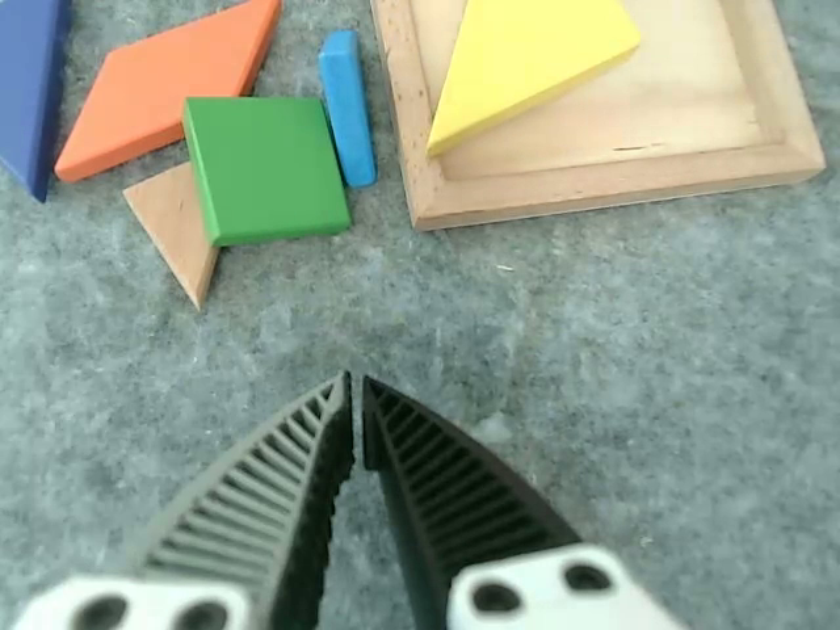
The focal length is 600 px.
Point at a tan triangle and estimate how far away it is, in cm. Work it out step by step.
Location: (177, 235)
Opposite edges: (155, 176), (206, 291)
Size in pixels = √((206 - 155)² + (291 - 176)²) = 126 px
Actual size ≈ 3.3 cm
Depth = focal length × actual size / size in pixels = 600 × 3.3 / 126 = 15.7 cm
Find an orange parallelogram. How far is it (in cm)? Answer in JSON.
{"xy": [164, 85], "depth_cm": 16.0}
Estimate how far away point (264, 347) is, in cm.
15.4
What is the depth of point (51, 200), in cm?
15.5
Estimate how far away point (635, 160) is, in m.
0.17
